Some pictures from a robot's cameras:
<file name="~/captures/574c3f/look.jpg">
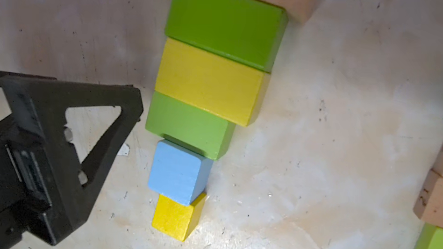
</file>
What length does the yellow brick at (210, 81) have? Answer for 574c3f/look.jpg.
Best guess, 0.063m.
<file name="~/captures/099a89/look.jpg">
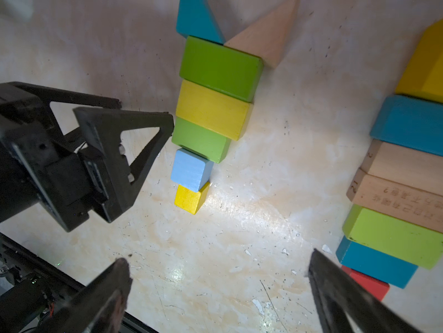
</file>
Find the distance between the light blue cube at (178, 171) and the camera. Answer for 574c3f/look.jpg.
About 0.192m.
